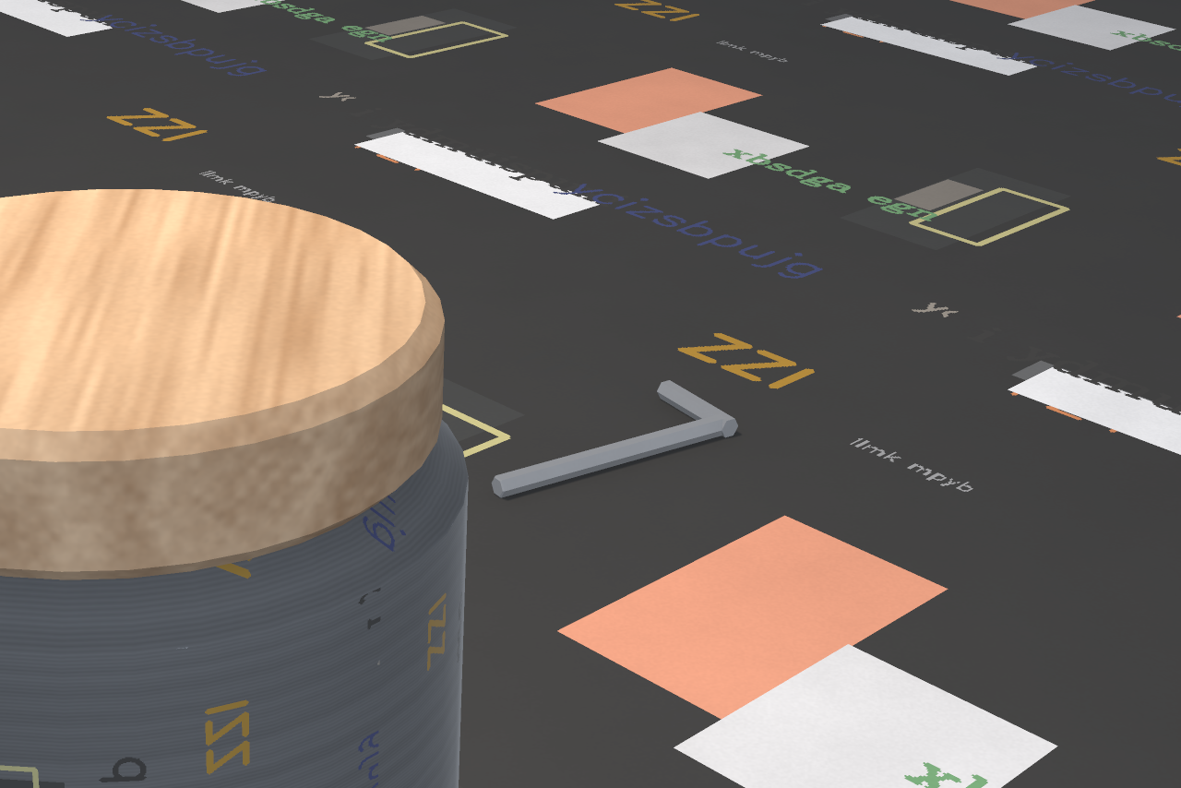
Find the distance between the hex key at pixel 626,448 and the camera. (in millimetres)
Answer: 433
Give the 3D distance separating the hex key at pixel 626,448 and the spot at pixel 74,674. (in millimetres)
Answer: 248
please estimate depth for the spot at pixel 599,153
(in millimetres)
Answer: 616
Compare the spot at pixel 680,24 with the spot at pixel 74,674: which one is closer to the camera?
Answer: spot at pixel 74,674
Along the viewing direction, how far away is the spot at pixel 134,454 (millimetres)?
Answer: 187
